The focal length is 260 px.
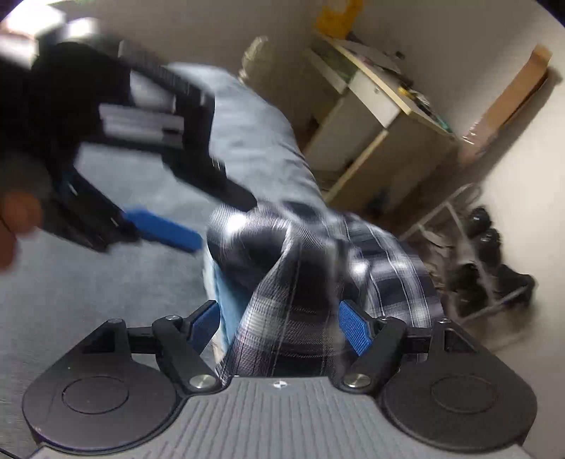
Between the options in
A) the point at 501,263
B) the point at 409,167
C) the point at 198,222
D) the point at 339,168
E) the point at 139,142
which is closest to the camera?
the point at 139,142

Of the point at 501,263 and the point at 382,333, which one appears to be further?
the point at 501,263

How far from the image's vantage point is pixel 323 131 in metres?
1.149

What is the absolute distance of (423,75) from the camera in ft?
3.156

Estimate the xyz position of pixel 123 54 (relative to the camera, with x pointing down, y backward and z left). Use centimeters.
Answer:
(-7.6, -6.9, 6.3)

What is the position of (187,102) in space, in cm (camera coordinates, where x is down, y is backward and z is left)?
(-6.3, -9.9, 4.1)

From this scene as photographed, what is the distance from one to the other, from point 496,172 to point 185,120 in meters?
1.223

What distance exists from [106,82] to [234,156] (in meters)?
0.380

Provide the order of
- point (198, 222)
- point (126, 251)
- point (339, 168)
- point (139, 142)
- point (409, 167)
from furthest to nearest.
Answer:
point (339, 168), point (409, 167), point (198, 222), point (126, 251), point (139, 142)

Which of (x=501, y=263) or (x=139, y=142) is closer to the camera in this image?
(x=139, y=142)

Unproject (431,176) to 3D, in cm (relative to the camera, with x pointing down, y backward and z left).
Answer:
(-30.8, -100.6, -68.5)

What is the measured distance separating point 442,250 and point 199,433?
3.766 ft

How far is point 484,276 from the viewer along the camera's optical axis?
73.7 centimetres

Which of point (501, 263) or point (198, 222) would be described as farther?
point (501, 263)

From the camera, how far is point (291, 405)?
0.161 feet

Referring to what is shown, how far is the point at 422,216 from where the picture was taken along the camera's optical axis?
1060 millimetres

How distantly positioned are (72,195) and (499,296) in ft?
3.519

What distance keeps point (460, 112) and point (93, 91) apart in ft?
4.312

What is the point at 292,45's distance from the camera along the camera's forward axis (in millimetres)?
1122

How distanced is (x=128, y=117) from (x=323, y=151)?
128.6 cm

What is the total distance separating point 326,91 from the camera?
1.402m

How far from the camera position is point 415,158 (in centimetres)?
104.9

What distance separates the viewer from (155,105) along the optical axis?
9.3cm
